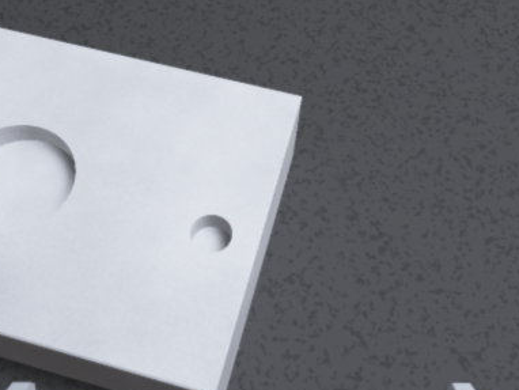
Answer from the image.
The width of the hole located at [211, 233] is 1.2 cm.
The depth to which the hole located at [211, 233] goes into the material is 0.8 cm.
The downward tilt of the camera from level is 61°.
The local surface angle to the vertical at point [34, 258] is 90°.
